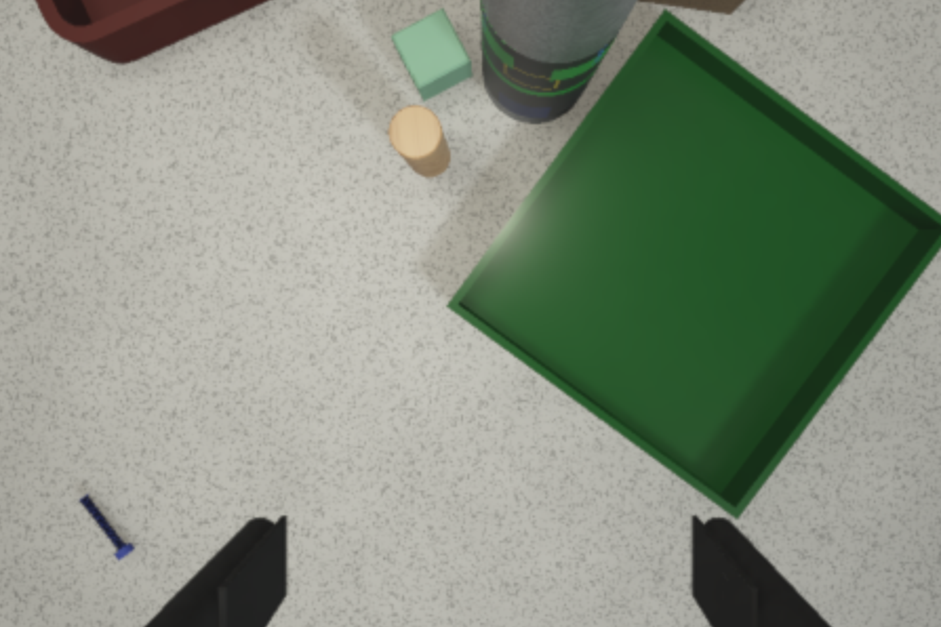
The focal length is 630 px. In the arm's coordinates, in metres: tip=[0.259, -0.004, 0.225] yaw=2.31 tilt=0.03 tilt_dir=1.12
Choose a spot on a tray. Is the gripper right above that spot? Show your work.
Tray: pixel (702, 264)
Going straight down, the gripper lands at: (487, 366)
Gap right in the picture: about 0.116 m
Gap up in the picture: about 0.055 m
Picture right, in the arm's axes = (cos(yaw), sin(yaw)) = (cos(2.31), sin(2.31)) = (-0.674, 0.739)
Picture up, in the arm's axes = (-sin(yaw), cos(yaw)) = (-0.739, -0.674)
Move = gap right * picture right + gap up * picture up = 0.116 * (-0.674, 0.739) + 0.055 * (-0.739, -0.674) = (-0.119, 0.049) m
Goal = tip + move = (0.259, -0.004) + (-0.119, 0.049) = (0.140, 0.045) m
Distance to move = sqrt((-0.119)^2 + 0.049^2) = 0.129 m
Lined up (within 0.02 m)? 0.129 >= 0.02, so no
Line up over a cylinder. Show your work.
Cylinder: pixel (419, 139)
Going straight down, the gripper lands at: (487, 366)
Gap right in the picture: about -0.029 m
Gap up in the picture: about 0.110 m
Picture right, in the arm's axes = (cos(yaw), sin(yaw)) = (cos(2.31), sin(2.31)) = (-0.674, 0.739)
Picture up, in the arm's axes = (-sin(yaw), cos(yaw)) = (-0.739, -0.674)
Move = gap right * picture right + gap up * picture up = -0.029 * (-0.674, 0.739) + 0.110 * (-0.739, -0.674) = (-0.062, -0.096) m
Goal = tip + move = (0.259, -0.004) + (-0.062, -0.096) = (0.197, -0.100) m
Distance to move = sqrt((-0.062)^2 + (-0.096)^2) = 0.114 m
Already lined up (within 0.02 m)? 0.114 >= 0.02, so no
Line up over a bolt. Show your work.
Bolt: pixel (106, 529)
Going straight down, the gripper lands at: (487, 366)
Gap right in the picture: about -0.206 m
Gap up in the picture: about -0.087 m
Picture right, in the arm's axes = (cos(yaw), sin(yaw)) = (cos(2.31), sin(2.31)) = (-0.674, 0.739)
Picture up, in the arm's axes = (-sin(yaw), cos(yaw)) = (-0.739, -0.674)
Move = gap right * picture right + gap up * picture up = -0.206 * (-0.674, 0.739) + (-0.087) * (-0.739, -0.674) = (0.203, -0.094) m
Goal = tip + move = (0.259, -0.004) + (0.203, -0.094) = (0.462, -0.098) m
Distance to move = sqrt(0.203^2 + (-0.094)^2) = 0.224 m
Already lined up (within 0.02 m)? 0.224 >= 0.02, so no
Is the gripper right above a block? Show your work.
Block: pixel (432, 53)
Going straight down, the gripper lands at: (487, 366)
Gap right in the picture: about -0.026 m
Gap up in the picture: about 0.160 m
Picture right, in the arm's axes = (cos(yaw), sin(yaw)) = (cos(2.31), sin(2.31)) = (-0.674, 0.739)
Picture up, in the arm's axes = (-sin(yaw), cos(yaw)) = (-0.739, -0.674)
Move = gap right * picture right + gap up * picture up = -0.026 * (-0.674, 0.739) + 0.160 * (-0.739, -0.674) = (-0.101, -0.127) m
Goal = tip + move = (0.259, -0.004) + (-0.101, -0.127) = (0.158, -0.131) m
Distance to move = sqrt((-0.101)^2 + (-0.127)^2) = 0.162 m
Lined up (within 0.02 m)? 0.162 >= 0.02, so no
